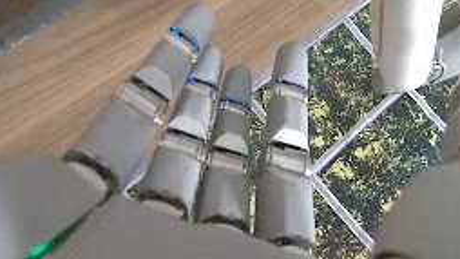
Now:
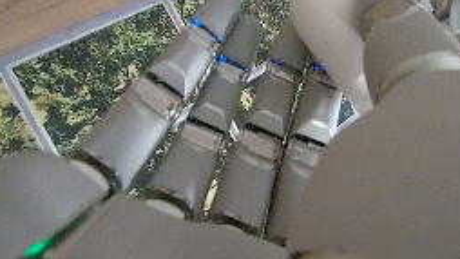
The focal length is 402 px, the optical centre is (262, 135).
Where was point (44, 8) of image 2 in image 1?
hidden
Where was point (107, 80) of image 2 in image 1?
hidden
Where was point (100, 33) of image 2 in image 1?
hidden
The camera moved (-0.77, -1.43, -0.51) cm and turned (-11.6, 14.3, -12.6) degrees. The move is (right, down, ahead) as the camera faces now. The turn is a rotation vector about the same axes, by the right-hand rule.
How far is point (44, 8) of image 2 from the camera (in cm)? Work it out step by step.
Match in image 1: hidden, so can't triangulate
Depth by eye: about 39.9 cm
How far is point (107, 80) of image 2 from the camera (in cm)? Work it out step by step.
Match in image 1: hidden, so can't triangulate
Depth by eye: about 47.1 cm
